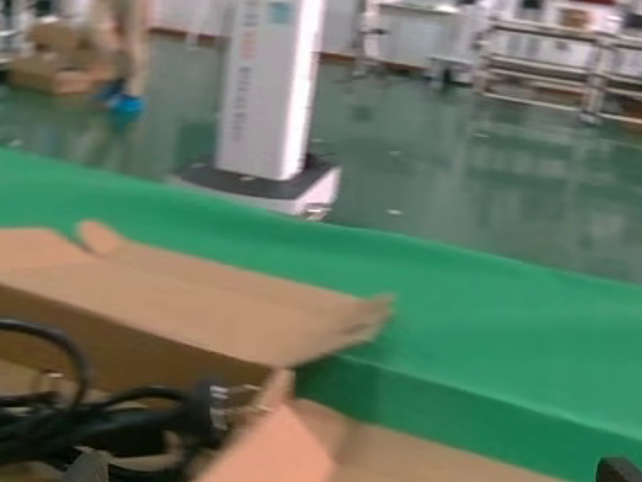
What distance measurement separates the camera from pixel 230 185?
8.259 feet

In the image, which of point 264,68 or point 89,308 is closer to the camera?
point 89,308

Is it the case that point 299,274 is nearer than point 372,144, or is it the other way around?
point 299,274

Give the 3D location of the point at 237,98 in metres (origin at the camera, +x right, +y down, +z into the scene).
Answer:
(-0.306, -0.521, 2.510)

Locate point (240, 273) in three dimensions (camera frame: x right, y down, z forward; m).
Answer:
(-0.073, 0.028, 0.639)

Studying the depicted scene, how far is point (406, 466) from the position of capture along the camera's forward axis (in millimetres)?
414

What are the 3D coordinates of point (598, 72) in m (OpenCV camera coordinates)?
(2.302, -1.407, 5.745)

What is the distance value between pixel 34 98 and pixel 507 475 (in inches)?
182.96

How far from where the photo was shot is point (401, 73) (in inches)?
250.71

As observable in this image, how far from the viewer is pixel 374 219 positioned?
316.9 cm

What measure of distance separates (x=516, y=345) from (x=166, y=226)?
0.37 metres

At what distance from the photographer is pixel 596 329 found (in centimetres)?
60.1

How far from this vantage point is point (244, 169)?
261.8cm

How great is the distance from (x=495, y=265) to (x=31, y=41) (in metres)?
5.12

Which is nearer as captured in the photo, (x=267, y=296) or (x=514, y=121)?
(x=267, y=296)

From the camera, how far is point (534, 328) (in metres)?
0.59

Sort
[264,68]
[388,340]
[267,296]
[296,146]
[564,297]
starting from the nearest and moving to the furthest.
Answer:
1. [388,340]
2. [267,296]
3. [564,297]
4. [264,68]
5. [296,146]

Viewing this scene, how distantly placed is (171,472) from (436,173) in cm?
370.3

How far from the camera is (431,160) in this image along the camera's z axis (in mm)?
4183

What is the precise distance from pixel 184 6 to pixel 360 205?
418.2 cm

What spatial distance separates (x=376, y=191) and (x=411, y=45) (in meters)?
3.13

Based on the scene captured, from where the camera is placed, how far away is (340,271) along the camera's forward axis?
66.9 cm

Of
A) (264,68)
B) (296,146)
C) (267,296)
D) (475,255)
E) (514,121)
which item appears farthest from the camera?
(514,121)
